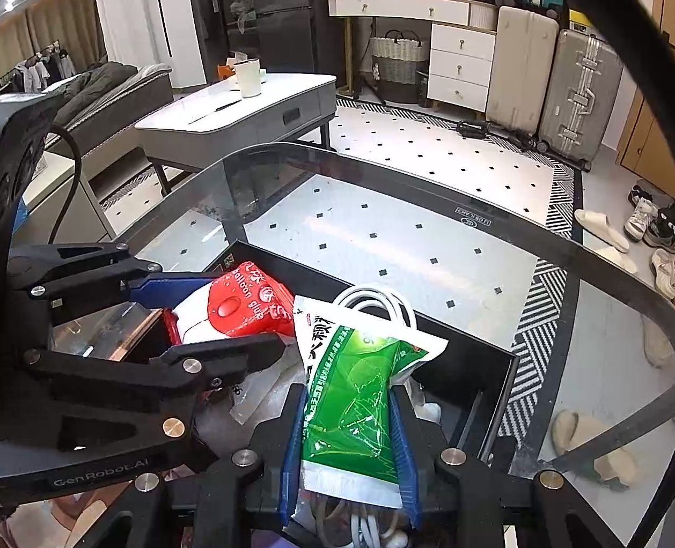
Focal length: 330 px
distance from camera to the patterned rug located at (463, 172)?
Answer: 120.7 cm
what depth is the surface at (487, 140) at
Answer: 144.5 cm
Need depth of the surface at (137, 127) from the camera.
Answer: 97.4 cm
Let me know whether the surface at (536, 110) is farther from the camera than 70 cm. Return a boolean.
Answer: true
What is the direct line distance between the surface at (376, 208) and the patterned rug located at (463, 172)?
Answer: 98.1 cm
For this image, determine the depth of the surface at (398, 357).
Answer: 12.0 cm
